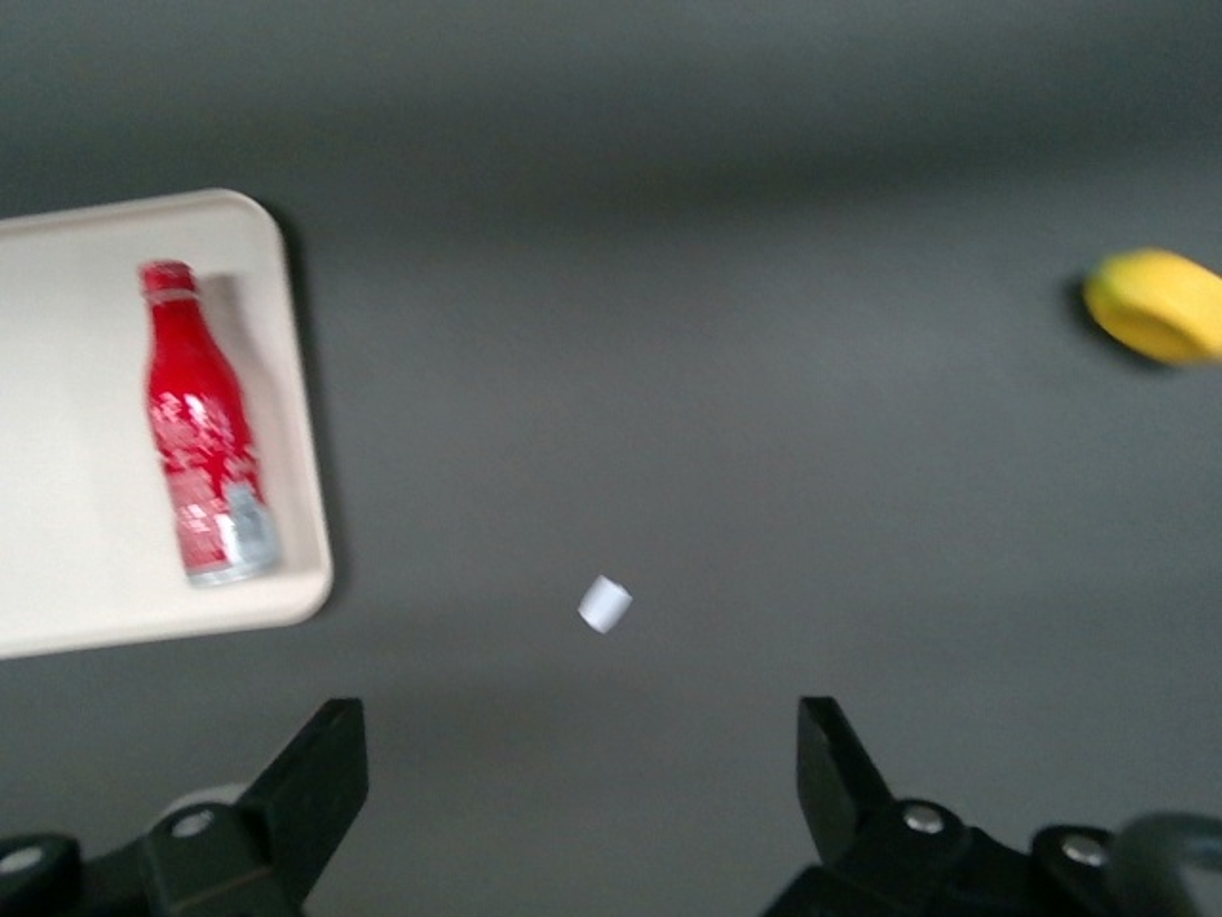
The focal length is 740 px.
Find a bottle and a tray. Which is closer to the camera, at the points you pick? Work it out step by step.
Bottle: pixel (197, 415), depth: about 42.8 cm
Tray: pixel (90, 577), depth: about 47.7 cm
Depths: 42.8 < 47.7
Closer to the camera: bottle
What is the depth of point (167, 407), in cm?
42.7
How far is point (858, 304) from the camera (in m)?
0.458
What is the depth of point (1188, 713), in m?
0.462
